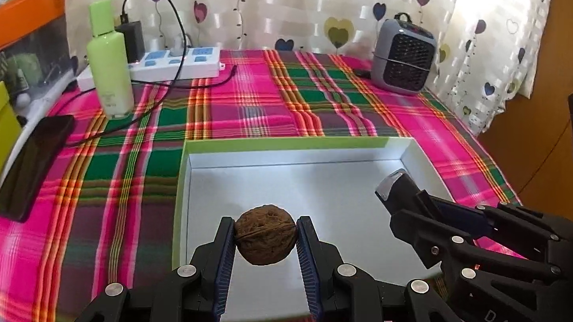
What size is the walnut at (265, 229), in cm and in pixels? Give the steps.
True size: about 2.9 cm
Edge pixels: (265, 205), (265, 265)
Size in pixels = 265 - 205 = 60 px
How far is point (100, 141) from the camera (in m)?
0.242
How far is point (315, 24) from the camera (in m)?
0.471
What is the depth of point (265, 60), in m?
0.421
